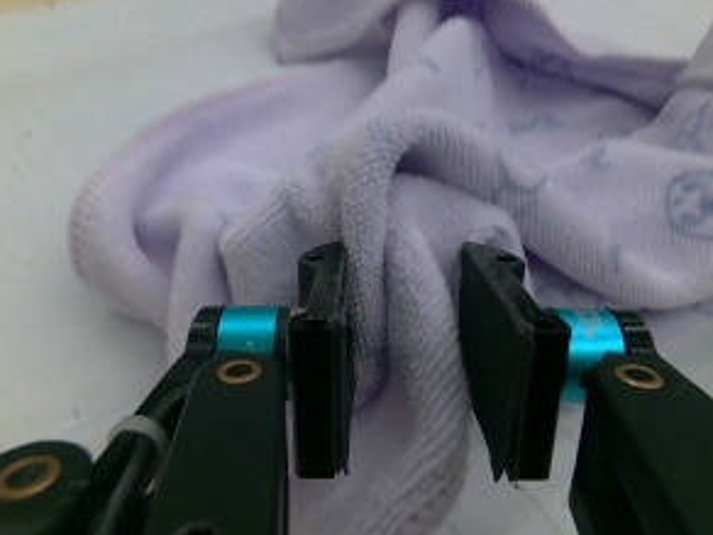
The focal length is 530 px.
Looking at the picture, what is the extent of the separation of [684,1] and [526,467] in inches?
13.69

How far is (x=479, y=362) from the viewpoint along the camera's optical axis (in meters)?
0.089

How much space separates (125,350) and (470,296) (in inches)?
3.63

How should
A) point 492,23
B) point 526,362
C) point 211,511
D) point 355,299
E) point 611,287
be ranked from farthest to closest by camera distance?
point 492,23 → point 611,287 → point 355,299 → point 526,362 → point 211,511

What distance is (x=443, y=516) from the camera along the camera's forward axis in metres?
0.091

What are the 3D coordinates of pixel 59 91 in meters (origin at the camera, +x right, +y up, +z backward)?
(-0.115, 0.068, -0.203)

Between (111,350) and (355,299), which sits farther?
(111,350)

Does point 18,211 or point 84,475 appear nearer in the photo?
point 84,475

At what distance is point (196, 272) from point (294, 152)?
0.305ft

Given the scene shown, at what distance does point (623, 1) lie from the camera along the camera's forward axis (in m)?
0.305

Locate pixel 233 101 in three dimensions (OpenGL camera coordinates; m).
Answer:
(-0.044, 0.059, -0.187)

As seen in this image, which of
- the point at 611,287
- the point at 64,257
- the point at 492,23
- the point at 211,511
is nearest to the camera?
the point at 211,511

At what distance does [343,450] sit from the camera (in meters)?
0.078

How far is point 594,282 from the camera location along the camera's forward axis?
0.131 meters

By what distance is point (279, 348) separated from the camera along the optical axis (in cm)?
7.9

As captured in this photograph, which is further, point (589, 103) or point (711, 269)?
point (589, 103)

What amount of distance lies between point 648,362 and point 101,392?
0.119m

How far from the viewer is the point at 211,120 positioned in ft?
0.587

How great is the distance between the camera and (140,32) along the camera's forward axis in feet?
0.769

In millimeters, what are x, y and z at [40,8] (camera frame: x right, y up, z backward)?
(-145, 119, -239)

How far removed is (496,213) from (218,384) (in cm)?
7.5

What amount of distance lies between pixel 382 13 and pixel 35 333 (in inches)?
6.65

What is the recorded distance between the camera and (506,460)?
0.258 feet
